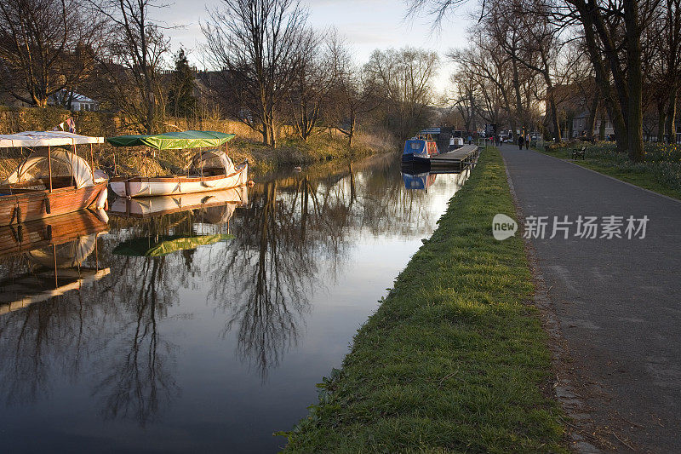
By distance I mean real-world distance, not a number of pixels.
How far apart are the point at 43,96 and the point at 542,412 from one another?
34.7 m

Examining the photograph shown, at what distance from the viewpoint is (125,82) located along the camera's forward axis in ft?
101

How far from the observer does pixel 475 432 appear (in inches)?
159

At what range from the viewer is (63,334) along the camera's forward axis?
7.70 meters

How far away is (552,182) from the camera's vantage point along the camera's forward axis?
20.9 meters

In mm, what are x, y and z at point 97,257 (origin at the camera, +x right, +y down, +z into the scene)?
(-5490, 692, 12227)

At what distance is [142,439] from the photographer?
16.9 feet

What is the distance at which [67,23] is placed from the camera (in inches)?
1312

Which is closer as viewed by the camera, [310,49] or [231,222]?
[231,222]

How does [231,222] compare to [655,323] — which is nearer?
[655,323]

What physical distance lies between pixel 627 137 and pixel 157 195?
23719 millimetres

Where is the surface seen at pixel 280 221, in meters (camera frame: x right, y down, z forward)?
(-1.92, -0.16, 17.30)

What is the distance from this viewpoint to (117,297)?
9.43 metres

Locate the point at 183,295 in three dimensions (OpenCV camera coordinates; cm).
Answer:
(-278, 122, 958)

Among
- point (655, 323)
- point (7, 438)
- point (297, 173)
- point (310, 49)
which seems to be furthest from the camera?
point (310, 49)

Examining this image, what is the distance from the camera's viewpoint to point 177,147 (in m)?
22.5

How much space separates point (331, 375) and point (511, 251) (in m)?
4.84

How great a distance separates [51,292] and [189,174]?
18.5 metres

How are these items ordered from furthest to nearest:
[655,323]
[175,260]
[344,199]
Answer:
[344,199] → [175,260] → [655,323]

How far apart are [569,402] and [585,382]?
470 mm

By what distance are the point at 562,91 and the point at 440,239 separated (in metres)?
51.6

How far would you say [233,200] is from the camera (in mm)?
22266
